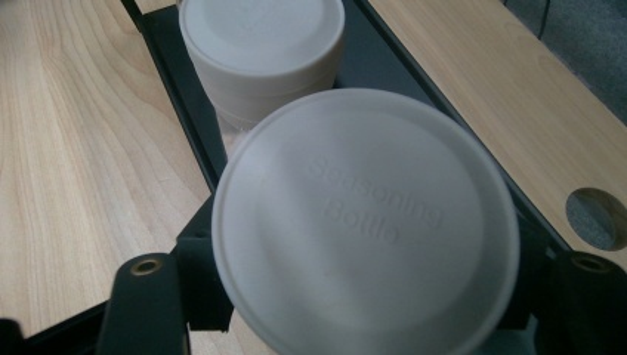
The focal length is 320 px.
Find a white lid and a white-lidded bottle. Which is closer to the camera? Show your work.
White lid: pixel (365, 222), depth ≈ 7.0 cm
White-lidded bottle: pixel (263, 34), depth ≈ 9.9 cm
Compare the depths: 7.0 < 9.9
Closer to the camera: white lid
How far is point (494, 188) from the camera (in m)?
0.07
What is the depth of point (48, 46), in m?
0.27
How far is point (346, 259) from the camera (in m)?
0.07
